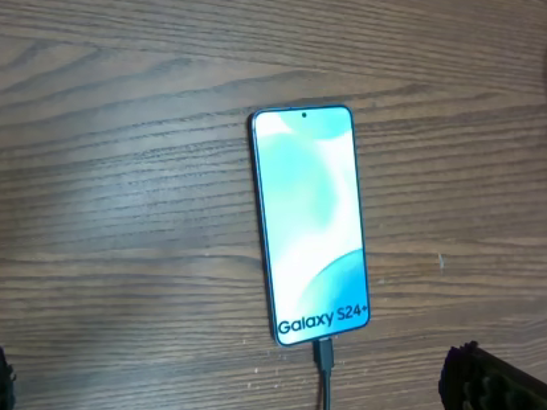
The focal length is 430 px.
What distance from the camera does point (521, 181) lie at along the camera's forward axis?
390mm

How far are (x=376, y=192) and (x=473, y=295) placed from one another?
0.128 m

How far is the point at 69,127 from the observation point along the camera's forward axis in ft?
0.770

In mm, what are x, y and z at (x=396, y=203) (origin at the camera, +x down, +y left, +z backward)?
(-1, -90, -335)

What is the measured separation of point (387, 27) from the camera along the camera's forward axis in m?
0.328

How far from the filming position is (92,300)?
9.51 inches

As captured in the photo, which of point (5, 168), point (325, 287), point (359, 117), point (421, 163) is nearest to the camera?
point (5, 168)

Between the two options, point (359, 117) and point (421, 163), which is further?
point (421, 163)

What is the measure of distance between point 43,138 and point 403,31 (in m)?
0.263

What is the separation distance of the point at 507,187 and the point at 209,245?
0.859 ft

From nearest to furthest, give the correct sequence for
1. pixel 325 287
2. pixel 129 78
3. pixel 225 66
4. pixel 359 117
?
1. pixel 129 78
2. pixel 225 66
3. pixel 325 287
4. pixel 359 117

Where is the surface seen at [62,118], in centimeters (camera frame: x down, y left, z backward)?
(-5.0, 12.0, -23.3)

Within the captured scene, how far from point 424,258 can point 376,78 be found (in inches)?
5.55

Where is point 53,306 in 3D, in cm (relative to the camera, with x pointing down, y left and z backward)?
(5.8, 12.7, -23.2)

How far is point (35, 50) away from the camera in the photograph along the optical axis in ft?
0.743

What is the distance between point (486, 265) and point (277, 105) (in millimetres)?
224

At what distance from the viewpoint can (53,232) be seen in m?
0.232

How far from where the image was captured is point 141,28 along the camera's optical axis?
9.90 inches

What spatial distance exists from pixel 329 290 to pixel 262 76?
15.1cm

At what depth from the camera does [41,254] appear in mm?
229

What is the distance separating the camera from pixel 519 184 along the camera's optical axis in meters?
0.390

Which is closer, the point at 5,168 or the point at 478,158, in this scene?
the point at 5,168

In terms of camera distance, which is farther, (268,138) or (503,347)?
(503,347)
